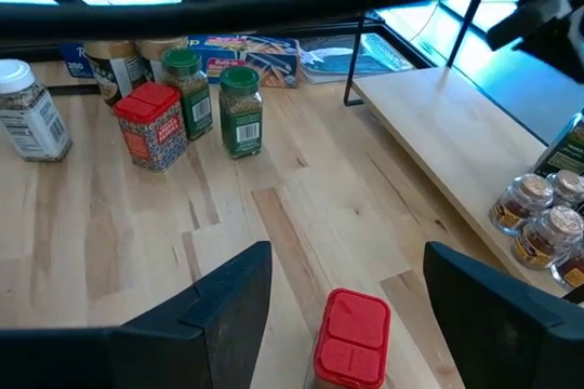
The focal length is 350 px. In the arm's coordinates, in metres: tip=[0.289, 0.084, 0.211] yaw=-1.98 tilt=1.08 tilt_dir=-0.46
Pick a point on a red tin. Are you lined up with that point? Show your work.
Red tin: at (353, 335)
Spot straight below the gripper: below the image
Gap right in the image ~ 0.030 m
Gap up in the image ~ 0.029 m
Image right, in the arm's axes = (cos(yaw), sin(yaw)) = (cos(-1.98), sin(-1.98)) = (-0.398, -0.917)
Image up, in the arm's axes = (-sin(yaw), cos(yaw)) = (0.917, -0.398)
Move = gap right * image right + gap up * image up = 0.030 * (-0.398, -0.917) + 0.029 * (0.917, -0.398) = (0.015, -0.039) m
Goal = tip + move = (0.289, 0.084) + (0.015, -0.039) = (0.304, 0.045) m
Length of the move = sqrt(0.015**2 + (-0.039)**2) = 0.042 m
Lined up (within 0.02 m)? 0.042 >= 0.02, so no
